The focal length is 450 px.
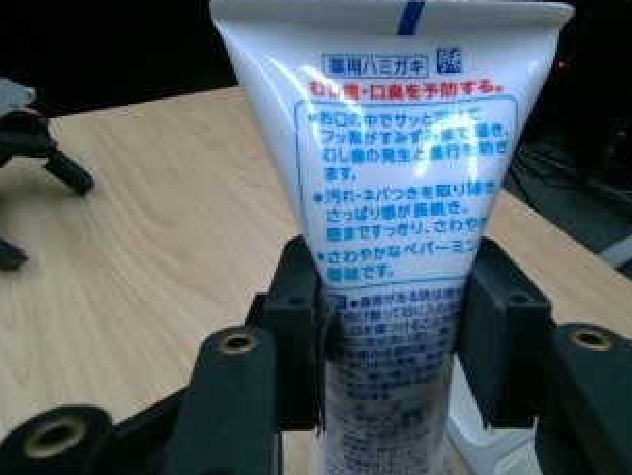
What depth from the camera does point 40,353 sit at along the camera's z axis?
0.32m

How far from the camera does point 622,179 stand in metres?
1.92

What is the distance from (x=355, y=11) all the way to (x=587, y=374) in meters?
0.07

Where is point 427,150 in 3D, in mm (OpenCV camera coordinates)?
(20, -15, 77)

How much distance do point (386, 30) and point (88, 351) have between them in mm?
316

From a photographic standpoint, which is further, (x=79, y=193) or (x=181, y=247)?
(x=79, y=193)

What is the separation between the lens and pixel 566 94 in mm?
1974

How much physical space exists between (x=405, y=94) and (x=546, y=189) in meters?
2.01

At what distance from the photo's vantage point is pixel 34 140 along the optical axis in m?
0.40

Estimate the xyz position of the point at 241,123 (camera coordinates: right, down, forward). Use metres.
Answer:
(-0.089, -0.138, 0.552)

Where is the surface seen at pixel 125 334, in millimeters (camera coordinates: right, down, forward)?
(-134, 69, 330)

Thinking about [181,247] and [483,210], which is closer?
[483,210]

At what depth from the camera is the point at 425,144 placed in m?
0.08

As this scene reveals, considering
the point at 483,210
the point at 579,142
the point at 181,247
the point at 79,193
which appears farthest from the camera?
the point at 579,142

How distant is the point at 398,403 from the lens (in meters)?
0.09

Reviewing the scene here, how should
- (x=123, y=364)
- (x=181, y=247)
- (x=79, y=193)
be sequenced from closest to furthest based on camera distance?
1. (x=123, y=364)
2. (x=181, y=247)
3. (x=79, y=193)

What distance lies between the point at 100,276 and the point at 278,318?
1.096 feet

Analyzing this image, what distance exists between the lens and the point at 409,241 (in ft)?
0.26

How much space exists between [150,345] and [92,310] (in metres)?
0.06

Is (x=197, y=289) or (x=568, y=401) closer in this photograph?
(x=568, y=401)

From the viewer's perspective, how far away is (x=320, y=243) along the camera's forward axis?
8.1 cm

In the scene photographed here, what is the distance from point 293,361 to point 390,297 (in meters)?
0.02

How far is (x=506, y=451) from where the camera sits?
176 mm
